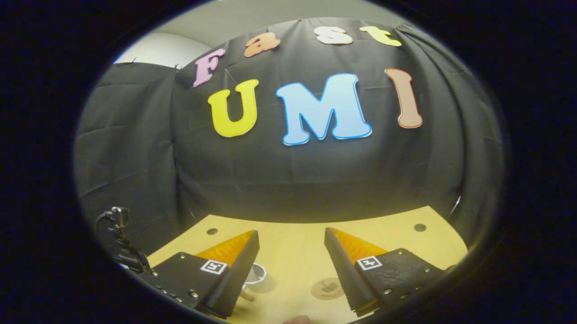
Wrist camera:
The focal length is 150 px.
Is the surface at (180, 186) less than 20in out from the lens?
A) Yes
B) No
B)
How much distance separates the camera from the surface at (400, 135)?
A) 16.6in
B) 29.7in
A)
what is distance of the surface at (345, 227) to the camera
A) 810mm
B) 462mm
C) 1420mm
B)
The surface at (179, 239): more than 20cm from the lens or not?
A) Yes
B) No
A)
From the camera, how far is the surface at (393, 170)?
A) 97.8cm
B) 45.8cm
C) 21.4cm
B)
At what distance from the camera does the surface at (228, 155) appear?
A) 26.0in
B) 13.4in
A)
